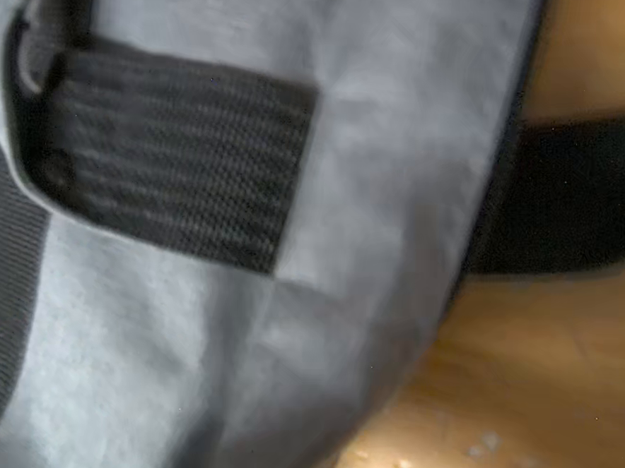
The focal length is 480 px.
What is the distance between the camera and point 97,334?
0.326 feet

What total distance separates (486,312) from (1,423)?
0.125 meters

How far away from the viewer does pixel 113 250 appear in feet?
0.324

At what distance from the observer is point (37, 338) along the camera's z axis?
0.334 ft

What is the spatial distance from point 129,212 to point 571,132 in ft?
0.334

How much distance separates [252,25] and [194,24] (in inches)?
0.52

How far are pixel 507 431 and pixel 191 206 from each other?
93 mm

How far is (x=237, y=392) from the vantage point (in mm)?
98

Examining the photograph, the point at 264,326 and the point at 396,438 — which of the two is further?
the point at 396,438

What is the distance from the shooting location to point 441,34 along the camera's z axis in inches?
4.09

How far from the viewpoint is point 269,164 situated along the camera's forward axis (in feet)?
0.318

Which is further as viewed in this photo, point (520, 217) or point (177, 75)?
point (520, 217)

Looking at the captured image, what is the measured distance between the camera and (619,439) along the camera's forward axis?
0.413ft

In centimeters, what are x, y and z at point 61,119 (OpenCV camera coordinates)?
(-6.0, -2.6, 10.3)

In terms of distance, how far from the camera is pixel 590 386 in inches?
5.03

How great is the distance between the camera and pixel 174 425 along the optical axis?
97 millimetres

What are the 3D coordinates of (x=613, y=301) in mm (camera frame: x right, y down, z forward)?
(64, 14, 128)

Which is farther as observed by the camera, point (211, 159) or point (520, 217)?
point (520, 217)

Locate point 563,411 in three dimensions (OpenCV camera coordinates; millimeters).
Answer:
(55, 39, 129)

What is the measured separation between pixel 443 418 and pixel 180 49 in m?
0.108
